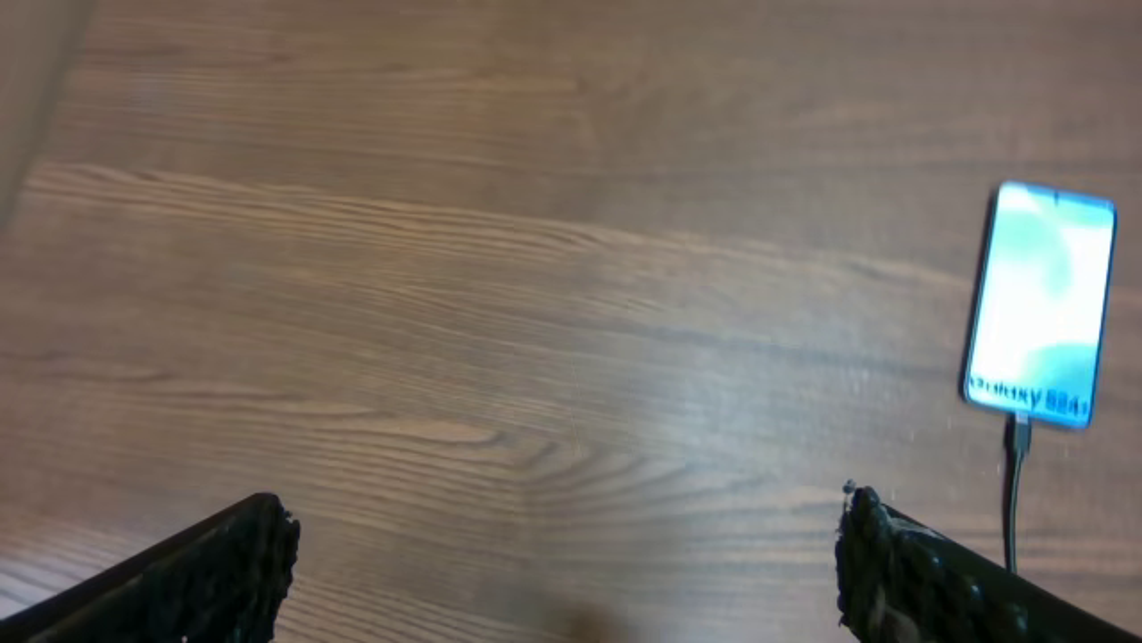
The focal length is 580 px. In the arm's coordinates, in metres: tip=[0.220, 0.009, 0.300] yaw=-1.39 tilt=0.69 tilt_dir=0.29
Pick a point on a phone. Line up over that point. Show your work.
Phone: at (1048, 252)
Spot straight below the gripper: (609, 477)
Gap right in the image ≈ 0.301 m
Gap up in the image ≈ 0.153 m
Image right, in the arm's axes = (cos(yaw), sin(yaw)) = (cos(-1.39), sin(-1.39)) = (0.180, -0.984)
Image up, in the arm's axes = (-sin(yaw), cos(yaw)) = (0.984, 0.180)
Move = gap right * image right + gap up * image up = 0.301 * (0.180, -0.984) + 0.153 * (0.984, 0.180) = (0.205, -0.269) m
New position = tip + move = (0.220, 0.009) + (0.205, -0.269) = (0.425, -0.260) m
Length of the move = sqrt(0.205^2 + (-0.269)^2) = 0.338 m
Lined up before moving (within 0.02 m)? 0.338 >= 0.02, so no
